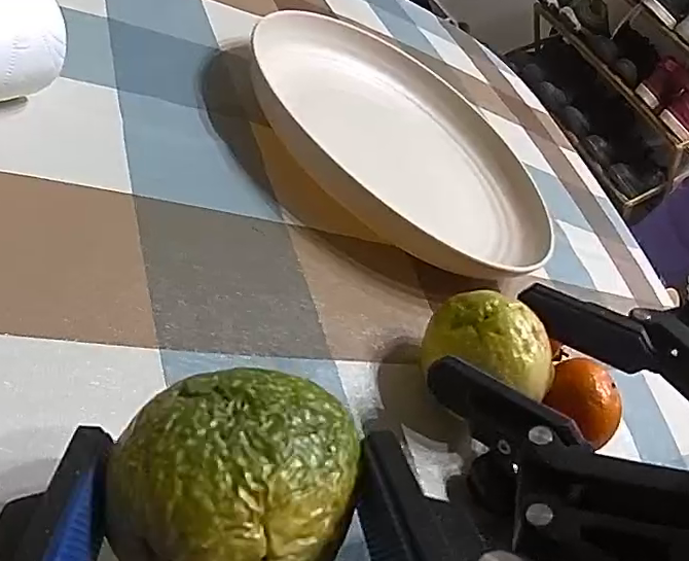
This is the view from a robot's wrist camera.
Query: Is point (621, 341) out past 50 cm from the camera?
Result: no
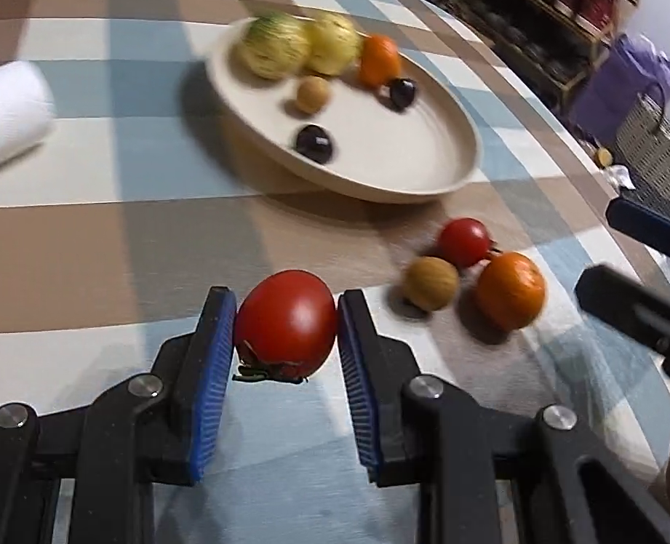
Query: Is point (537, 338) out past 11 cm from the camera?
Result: yes
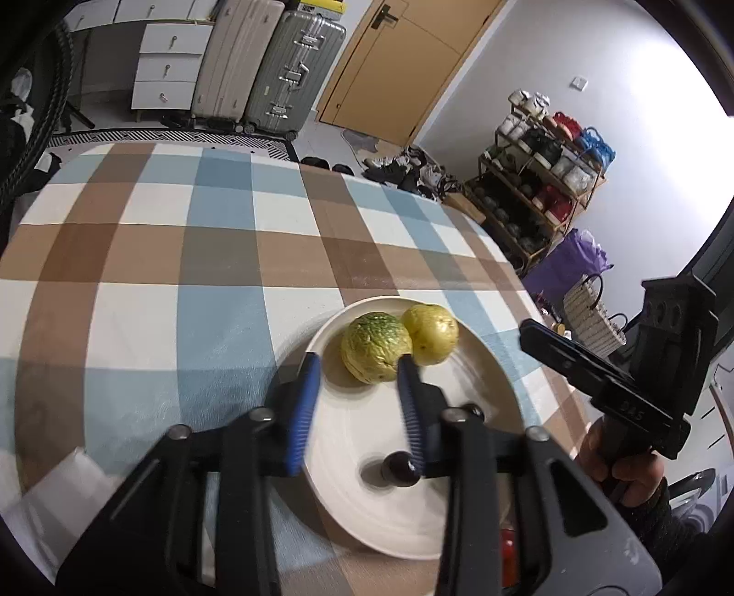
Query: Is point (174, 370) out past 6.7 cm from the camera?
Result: yes
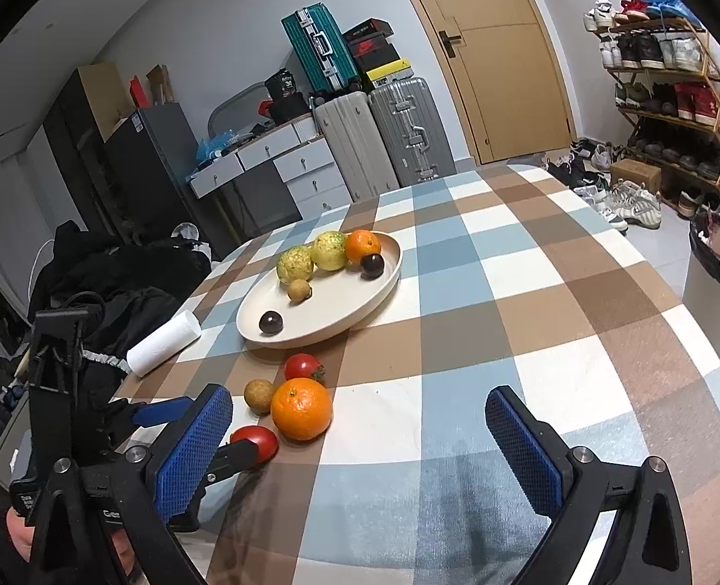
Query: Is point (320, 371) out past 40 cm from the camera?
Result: no
